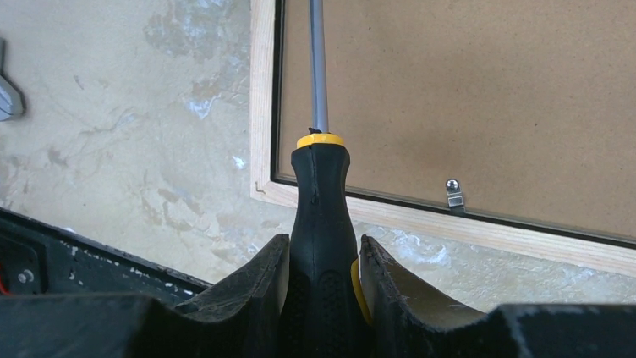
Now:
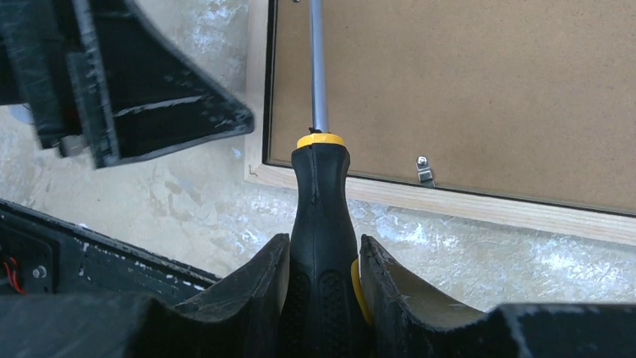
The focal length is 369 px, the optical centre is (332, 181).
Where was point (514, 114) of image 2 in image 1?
[562, 139]
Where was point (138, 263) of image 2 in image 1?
[133, 270]
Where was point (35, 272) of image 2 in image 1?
[21, 276]
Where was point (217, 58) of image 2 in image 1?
[213, 54]
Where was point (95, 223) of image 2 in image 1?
[82, 228]
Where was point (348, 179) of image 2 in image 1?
[369, 201]
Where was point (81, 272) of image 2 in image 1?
[72, 277]
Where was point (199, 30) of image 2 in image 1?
[189, 21]
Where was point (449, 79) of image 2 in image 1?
[489, 95]
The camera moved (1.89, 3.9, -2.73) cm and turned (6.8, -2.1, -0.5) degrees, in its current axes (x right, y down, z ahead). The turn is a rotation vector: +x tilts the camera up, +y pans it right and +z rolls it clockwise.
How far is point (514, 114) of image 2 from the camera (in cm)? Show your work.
Match in image 1: (562, 139)
Lens distortion: small
With the camera's turn undone = (562, 139) rotated by (-6.8, 2.1, 0.5) degrees = (580, 185)
Shift in y = 185 - 114 = 71 px
Pixels from centre = 185 - 181 = 4 px
Depth = (focal length * move down - pixels from centre * move ahead) / shift = (369 * 3.9 - 4 * (-2.73)) / 71 = (1439.1 - (-10.92)) / 71 = 1450.02 / 71 = 20.4 cm
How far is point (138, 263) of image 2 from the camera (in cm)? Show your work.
Match in image 1: (133, 270)
Lens distortion: small
With the camera's turn undone = (133, 270) rotated by (-6.8, 2.1, 0.5) degrees = (142, 314)
Shift in y = 314 - 263 = 51 px
Pixels from centre = 314 - 181 = 133 px
Depth = (focal length * move down - pixels from centre * move ahead) / shift = (369 * 3.9 - 133 * (-2.73)) / 51 = (1439.1 - (-363.09)) / 51 = 1802.19 / 51 = 35.3 cm
